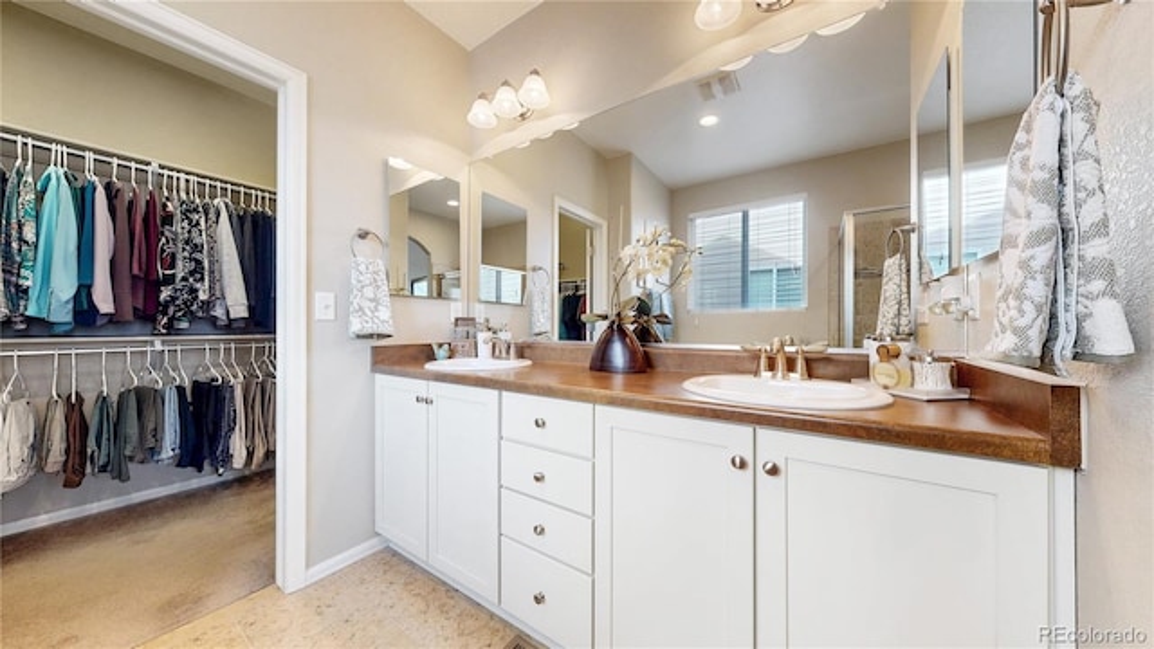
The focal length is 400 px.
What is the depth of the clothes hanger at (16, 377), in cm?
189.1
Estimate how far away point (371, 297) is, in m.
1.721
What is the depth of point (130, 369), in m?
2.189
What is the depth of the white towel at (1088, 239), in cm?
46.8
